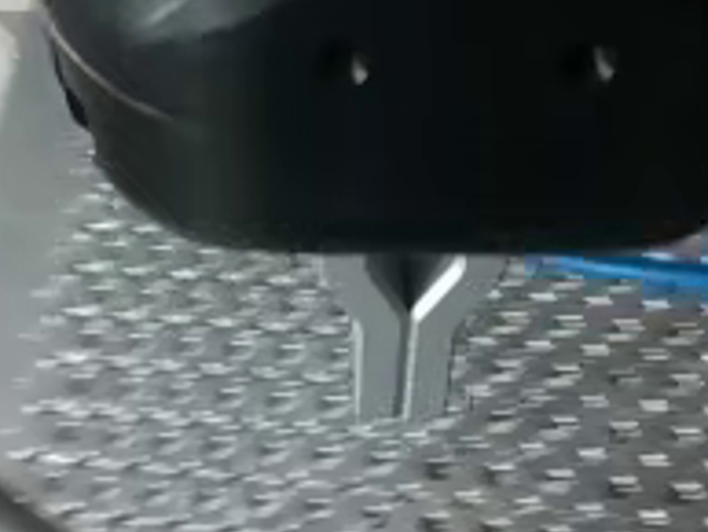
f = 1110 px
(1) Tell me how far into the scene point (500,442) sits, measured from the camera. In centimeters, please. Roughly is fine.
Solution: 39 cm.
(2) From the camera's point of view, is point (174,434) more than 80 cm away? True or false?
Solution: False.
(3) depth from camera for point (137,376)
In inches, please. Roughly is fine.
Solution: 17 in.
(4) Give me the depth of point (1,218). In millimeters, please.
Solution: 470 mm.
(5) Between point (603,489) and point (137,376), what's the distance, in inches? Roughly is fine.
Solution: 7 in.
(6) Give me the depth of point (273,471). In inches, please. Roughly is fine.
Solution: 15 in.
